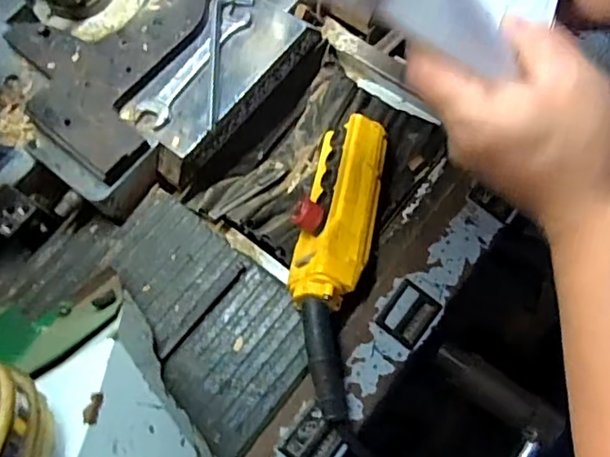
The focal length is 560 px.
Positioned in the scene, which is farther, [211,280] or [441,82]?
[211,280]

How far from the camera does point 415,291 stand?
56.1cm

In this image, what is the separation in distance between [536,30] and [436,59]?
0.060 metres

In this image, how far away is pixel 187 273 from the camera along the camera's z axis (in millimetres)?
595

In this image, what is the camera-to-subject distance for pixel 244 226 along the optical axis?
619 millimetres

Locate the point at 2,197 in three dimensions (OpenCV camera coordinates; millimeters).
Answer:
(-309, -32, 590)

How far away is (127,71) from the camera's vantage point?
0.619 meters

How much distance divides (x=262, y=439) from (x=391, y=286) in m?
0.192

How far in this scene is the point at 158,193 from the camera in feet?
2.060

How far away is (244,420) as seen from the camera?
53.6 cm

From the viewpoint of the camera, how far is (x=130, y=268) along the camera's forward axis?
0.606m

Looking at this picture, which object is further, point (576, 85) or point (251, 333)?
point (251, 333)

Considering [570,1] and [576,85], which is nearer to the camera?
[576,85]

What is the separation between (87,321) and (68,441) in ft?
0.568

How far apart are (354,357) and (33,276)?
0.353m

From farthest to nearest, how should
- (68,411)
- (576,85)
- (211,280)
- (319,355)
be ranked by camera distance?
(211,280) > (319,355) > (68,411) > (576,85)

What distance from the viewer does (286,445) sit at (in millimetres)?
523

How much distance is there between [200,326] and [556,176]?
1.304 ft

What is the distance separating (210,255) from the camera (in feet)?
1.957

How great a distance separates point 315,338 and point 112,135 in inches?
11.57

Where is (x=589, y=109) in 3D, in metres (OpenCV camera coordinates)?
(0.140, -0.059, 0.269)

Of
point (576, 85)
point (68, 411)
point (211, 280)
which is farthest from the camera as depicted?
point (211, 280)

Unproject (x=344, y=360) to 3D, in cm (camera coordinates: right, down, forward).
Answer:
(3.8, 12.9, 54.5)
